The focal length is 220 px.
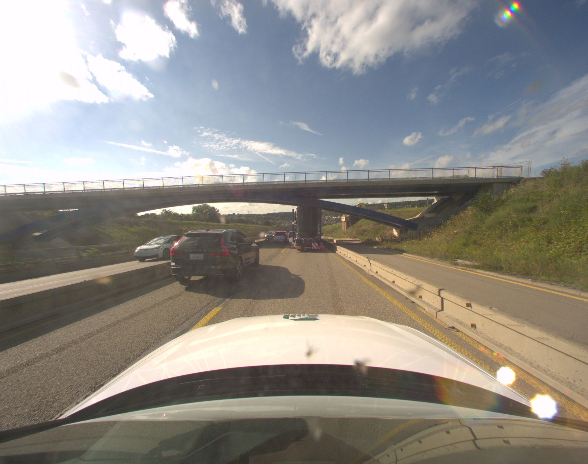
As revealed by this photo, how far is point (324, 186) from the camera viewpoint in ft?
85.0

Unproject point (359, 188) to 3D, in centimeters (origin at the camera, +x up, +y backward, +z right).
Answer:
(532, -2780, 772)

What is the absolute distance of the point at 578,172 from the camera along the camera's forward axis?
11.6 m

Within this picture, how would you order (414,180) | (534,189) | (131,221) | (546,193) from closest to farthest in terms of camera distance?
(546,193) → (534,189) → (414,180) → (131,221)

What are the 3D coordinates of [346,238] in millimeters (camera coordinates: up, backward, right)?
(-1306, -38150, 8444)

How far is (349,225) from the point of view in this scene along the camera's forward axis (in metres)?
59.4

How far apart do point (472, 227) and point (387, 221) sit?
15.5 m

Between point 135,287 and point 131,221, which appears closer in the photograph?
point 135,287

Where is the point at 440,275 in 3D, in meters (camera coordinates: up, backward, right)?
(-1.45, -7.20, 4.67)

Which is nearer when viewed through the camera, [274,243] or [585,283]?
[585,283]

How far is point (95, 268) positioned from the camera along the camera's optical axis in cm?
1151

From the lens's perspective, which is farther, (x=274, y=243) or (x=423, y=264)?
(x=274, y=243)

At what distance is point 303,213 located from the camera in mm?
16286

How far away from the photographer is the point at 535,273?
21.0 ft

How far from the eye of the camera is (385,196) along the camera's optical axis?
109ft

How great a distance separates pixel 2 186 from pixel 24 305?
40.3m

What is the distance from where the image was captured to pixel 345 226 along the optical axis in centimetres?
6129

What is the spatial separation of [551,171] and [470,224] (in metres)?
5.53

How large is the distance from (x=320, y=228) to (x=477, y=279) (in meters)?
13.2

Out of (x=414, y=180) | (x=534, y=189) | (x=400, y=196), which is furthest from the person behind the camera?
(x=400, y=196)

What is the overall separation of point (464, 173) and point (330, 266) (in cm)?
2526

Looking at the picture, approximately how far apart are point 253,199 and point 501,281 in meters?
27.7

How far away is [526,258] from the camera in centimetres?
641
